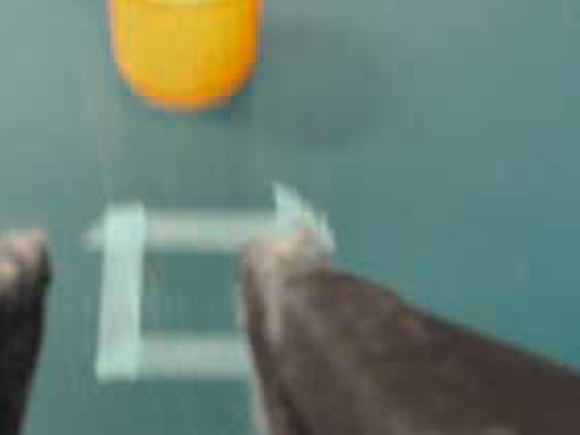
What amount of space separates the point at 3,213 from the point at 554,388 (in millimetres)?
333

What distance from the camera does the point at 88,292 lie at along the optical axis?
1.316 feet

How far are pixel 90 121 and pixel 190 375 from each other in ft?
0.333

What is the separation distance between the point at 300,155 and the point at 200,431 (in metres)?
0.106

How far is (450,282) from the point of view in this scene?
41.4cm

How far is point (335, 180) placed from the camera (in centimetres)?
43.5

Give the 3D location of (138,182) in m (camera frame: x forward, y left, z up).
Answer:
(0.428, 0.048, 0.011)

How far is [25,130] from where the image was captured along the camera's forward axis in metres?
0.438

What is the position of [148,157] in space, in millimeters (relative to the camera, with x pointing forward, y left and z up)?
(435, 46, 19)

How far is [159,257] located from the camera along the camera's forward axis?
0.411m

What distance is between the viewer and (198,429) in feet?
1.237

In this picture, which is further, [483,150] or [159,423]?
[483,150]

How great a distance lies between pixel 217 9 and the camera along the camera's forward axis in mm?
414

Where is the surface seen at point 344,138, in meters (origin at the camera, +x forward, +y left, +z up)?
(0.445, -0.017, 0.026)

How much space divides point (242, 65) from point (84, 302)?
0.101 metres

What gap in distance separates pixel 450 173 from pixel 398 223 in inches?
1.08

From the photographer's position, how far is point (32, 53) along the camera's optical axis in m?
0.459

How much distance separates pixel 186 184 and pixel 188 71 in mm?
37

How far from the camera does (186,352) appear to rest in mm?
391
